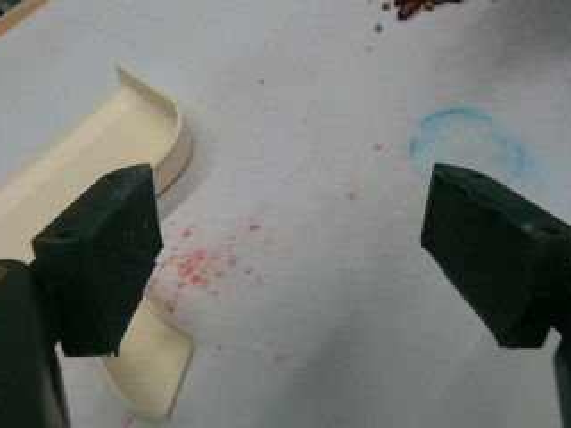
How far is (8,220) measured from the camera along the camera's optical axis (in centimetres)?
21.1

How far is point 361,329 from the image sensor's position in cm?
14.3

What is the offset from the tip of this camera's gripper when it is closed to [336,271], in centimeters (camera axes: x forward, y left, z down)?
(4.8, -1.9, 2.8)

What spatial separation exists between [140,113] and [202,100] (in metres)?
0.040

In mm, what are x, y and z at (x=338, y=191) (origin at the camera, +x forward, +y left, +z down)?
(176, -23, -10)

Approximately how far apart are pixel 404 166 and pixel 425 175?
0.010 metres

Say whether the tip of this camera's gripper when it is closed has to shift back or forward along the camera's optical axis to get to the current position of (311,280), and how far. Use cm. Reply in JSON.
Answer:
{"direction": "forward", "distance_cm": 4.9}

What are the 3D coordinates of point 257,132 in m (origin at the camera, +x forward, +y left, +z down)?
(0.206, 0.015, -0.043)

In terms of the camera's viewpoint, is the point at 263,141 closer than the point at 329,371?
No

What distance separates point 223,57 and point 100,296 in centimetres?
20.7

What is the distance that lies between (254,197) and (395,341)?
0.088 metres

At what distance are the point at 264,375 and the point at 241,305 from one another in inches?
1.13

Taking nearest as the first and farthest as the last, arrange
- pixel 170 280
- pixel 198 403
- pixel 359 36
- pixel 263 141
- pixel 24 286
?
pixel 24 286, pixel 198 403, pixel 170 280, pixel 263 141, pixel 359 36

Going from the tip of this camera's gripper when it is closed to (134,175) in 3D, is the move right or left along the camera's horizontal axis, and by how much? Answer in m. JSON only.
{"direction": "left", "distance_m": 0.040}

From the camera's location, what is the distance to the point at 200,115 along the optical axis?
0.223m

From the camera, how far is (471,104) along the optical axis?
0.185m

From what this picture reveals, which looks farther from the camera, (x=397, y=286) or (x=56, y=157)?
(x=56, y=157)

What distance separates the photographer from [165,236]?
7.20 inches

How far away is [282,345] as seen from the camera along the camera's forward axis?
0.145 m

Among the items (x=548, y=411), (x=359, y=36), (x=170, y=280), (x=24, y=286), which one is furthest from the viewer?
(x=359, y=36)

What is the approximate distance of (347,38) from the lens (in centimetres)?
23.0

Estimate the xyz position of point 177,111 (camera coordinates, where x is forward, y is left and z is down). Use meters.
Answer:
(0.197, 0.056, -0.053)

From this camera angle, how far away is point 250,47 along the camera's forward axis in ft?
0.808

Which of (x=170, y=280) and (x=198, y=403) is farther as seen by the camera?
(x=170, y=280)

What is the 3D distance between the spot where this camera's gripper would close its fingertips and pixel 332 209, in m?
0.067

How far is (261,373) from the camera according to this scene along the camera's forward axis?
0.142 metres

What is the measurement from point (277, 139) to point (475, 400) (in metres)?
0.139
